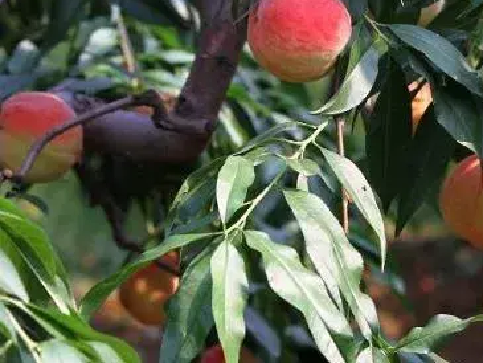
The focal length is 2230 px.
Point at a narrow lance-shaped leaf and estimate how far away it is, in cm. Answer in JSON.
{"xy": [334, 256], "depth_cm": 142.9}
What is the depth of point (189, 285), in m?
1.393
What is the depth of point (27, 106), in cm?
194.3
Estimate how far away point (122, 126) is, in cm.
203.9
